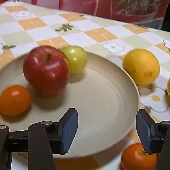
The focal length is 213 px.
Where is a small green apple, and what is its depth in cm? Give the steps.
Position in the image: (76, 59)
Opposite edges: (70, 45), (82, 72)
Apparent span = √((82 - 70)² + (72 - 45)²) = 30 px
Real span ≈ 4.4 cm
Distance from the camera = focal length · real span / apparent span = 213 · 4.4 / 30 = 31.2 cm
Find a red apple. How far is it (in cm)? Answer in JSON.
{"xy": [46, 70], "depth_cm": 24.7}
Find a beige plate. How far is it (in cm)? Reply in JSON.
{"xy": [98, 98], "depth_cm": 29.1}
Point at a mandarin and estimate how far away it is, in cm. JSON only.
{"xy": [14, 101], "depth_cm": 22.7}
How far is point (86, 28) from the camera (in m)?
0.473
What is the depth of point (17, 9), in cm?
51.4
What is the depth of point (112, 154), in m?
0.227
